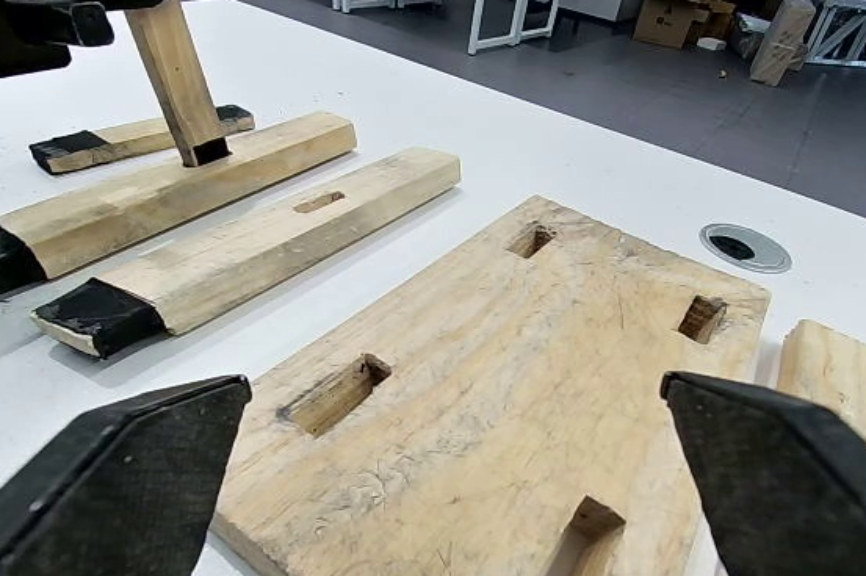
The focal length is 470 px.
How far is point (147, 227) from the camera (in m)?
0.235
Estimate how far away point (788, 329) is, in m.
0.259
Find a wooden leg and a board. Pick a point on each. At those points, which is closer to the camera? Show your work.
Wooden leg: pixel (158, 27), depth ≈ 21.6 cm
Board: pixel (458, 481), depth ≈ 13.8 cm
Compare the depths: 13.8 < 21.6
Closer to the camera: board
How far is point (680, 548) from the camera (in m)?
0.132
